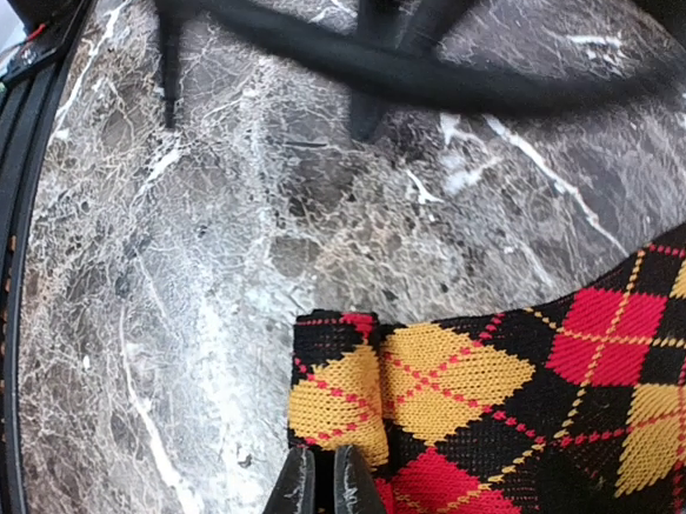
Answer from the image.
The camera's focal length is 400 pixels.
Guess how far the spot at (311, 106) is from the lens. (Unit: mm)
About 166 millimeters

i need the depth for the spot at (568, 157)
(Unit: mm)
About 141 millimeters

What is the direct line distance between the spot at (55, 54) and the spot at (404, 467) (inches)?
About 13.8 inches

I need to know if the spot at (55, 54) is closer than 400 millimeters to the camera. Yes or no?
Yes

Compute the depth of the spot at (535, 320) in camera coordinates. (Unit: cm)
About 10.8 centimeters

